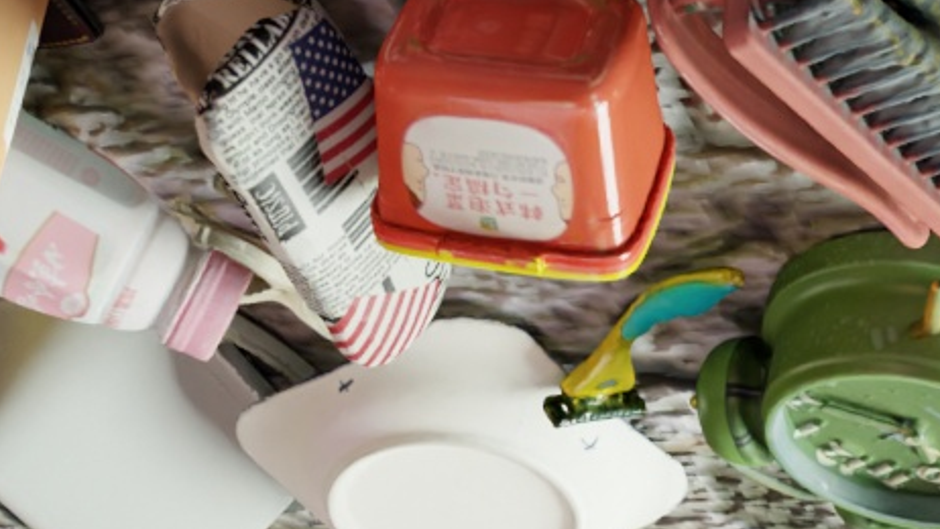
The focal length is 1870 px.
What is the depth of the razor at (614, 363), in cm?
70.6
